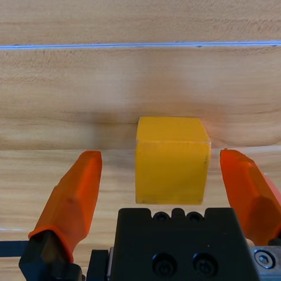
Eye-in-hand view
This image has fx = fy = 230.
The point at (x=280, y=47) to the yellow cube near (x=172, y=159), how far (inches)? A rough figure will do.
4 in
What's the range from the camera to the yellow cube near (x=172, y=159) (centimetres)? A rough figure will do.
12 cm
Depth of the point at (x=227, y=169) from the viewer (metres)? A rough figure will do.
0.14 m
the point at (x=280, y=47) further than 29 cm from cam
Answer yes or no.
No
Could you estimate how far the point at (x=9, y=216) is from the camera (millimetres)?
189 mm
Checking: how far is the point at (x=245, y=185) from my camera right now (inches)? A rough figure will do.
4 in
